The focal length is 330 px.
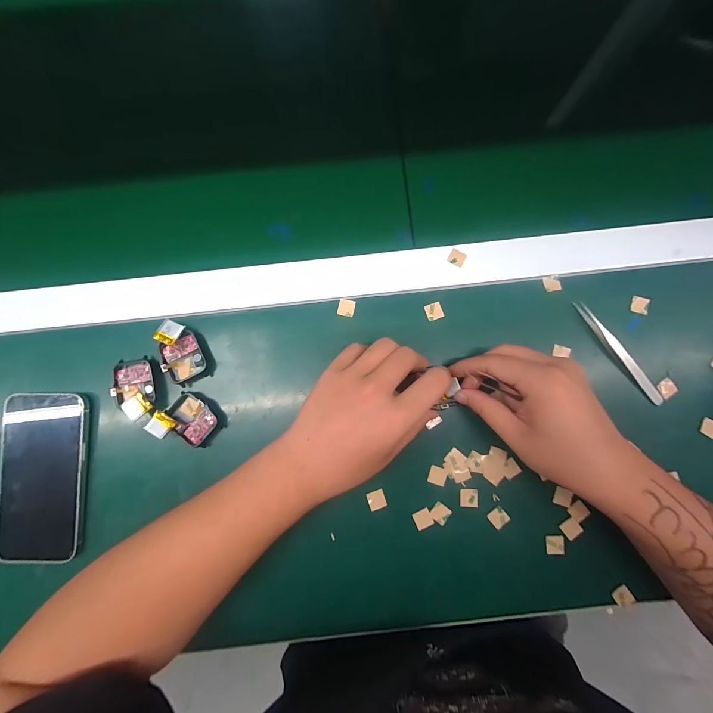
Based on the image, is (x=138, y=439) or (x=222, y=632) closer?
(x=222, y=632)

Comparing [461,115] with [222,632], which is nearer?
[222,632]

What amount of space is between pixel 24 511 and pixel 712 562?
536mm

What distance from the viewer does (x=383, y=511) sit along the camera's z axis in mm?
300

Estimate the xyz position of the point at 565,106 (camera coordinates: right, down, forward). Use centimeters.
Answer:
(48.1, -57.5, 76.2)

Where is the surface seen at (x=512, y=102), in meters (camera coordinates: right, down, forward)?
(0.395, -0.645, 0.840)

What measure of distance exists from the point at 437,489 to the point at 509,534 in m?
0.075

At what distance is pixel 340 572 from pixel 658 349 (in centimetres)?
35.8

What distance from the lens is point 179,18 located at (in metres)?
0.733

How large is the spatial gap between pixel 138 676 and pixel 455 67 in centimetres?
117.7

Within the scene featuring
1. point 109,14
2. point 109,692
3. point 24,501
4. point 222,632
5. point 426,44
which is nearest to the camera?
point 109,692

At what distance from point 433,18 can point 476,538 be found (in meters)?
1.047

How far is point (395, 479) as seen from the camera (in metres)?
0.301

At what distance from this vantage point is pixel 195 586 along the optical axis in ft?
0.770

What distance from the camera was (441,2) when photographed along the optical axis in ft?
2.413

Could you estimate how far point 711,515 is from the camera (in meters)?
0.230

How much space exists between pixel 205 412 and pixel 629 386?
0.394 meters

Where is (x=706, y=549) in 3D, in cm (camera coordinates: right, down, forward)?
(23.6, 13.0, 22.3)

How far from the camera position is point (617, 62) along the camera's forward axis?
63.1 cm

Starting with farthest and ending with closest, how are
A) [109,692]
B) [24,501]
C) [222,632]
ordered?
[24,501], [222,632], [109,692]

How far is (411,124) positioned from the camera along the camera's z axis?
927mm

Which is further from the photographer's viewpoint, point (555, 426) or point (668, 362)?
point (668, 362)

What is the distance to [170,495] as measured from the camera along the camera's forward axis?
29.4cm
